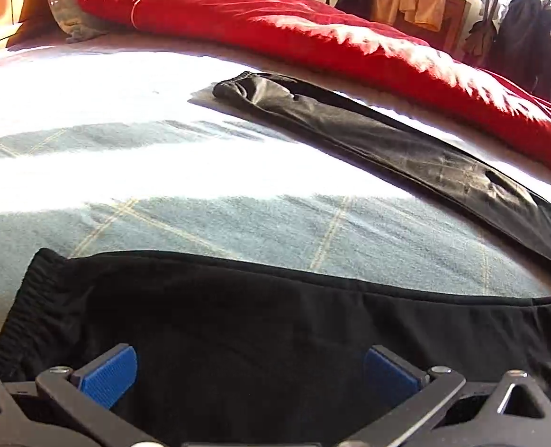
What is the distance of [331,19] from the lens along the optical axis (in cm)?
78.9

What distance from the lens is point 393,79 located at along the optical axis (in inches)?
25.85

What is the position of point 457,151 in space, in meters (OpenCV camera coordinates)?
(0.299, -0.124, 0.518)

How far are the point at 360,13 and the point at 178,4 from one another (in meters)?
1.20

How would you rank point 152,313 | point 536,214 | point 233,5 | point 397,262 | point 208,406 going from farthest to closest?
point 233,5 → point 536,214 → point 397,262 → point 152,313 → point 208,406

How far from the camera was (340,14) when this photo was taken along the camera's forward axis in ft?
2.95

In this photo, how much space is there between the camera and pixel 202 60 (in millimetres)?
620

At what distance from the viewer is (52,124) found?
0.36m

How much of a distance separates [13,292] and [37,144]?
20.7 cm

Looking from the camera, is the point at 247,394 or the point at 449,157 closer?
the point at 247,394

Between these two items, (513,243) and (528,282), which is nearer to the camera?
(528,282)

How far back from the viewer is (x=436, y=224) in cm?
34.3

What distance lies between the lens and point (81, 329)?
177 millimetres

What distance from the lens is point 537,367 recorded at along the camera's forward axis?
22.4 centimetres

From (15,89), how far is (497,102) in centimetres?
93.0

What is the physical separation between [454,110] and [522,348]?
561 mm

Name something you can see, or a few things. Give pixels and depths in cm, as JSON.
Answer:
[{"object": "red cover", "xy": [302, 26], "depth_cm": 67.6}, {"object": "leg cuff", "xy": [22, 319], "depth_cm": 15.5}, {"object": "big bed", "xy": [112, 211], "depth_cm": 26.5}]

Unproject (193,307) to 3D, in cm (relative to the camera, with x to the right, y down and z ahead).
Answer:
(-4.9, 5.0, 20.3)
